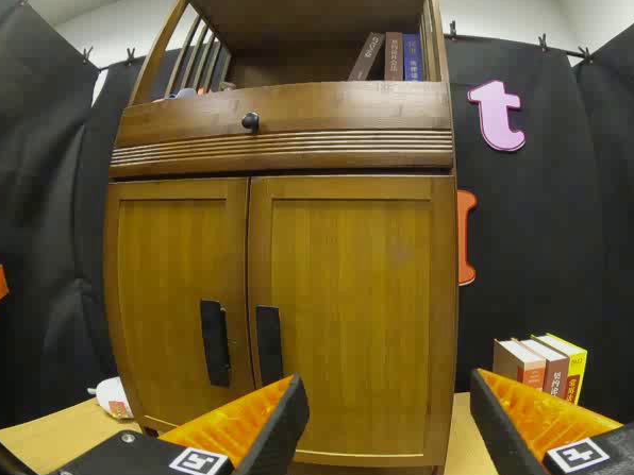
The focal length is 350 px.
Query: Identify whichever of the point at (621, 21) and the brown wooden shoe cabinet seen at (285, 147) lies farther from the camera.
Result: the point at (621, 21)
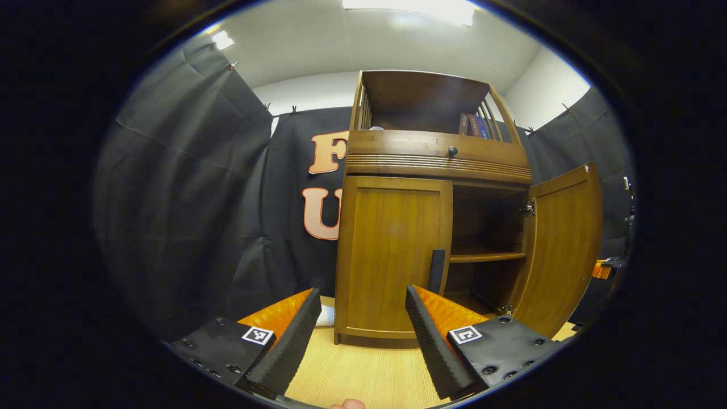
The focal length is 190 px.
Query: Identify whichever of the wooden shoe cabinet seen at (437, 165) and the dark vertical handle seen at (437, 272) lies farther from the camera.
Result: the wooden shoe cabinet
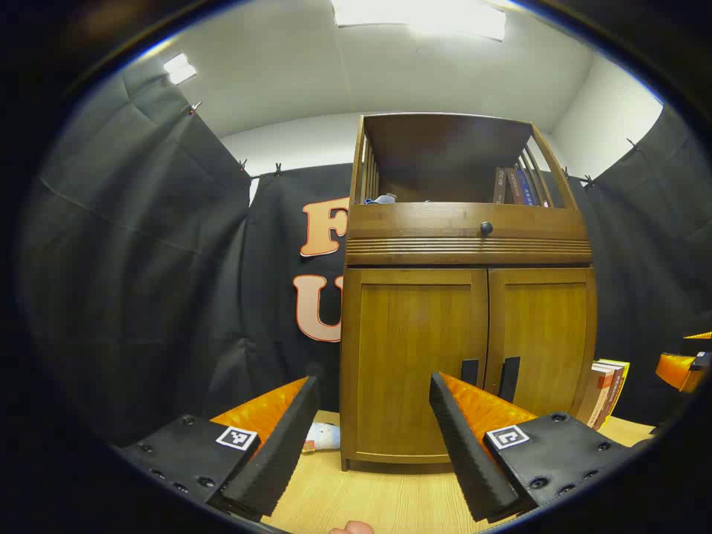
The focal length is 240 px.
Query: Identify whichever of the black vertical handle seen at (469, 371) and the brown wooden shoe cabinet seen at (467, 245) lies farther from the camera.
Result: the brown wooden shoe cabinet
